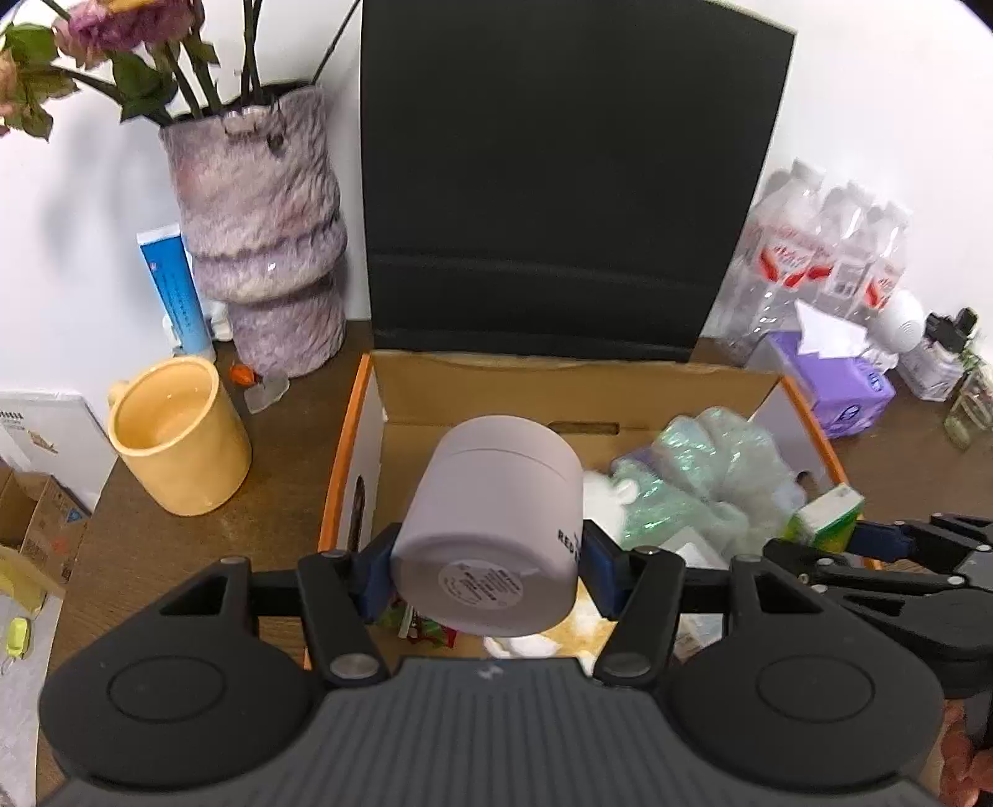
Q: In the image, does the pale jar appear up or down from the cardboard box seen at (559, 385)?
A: Down.
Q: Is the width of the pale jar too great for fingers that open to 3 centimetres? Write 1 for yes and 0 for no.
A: 1
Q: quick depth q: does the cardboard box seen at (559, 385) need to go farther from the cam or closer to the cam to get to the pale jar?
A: Closer.
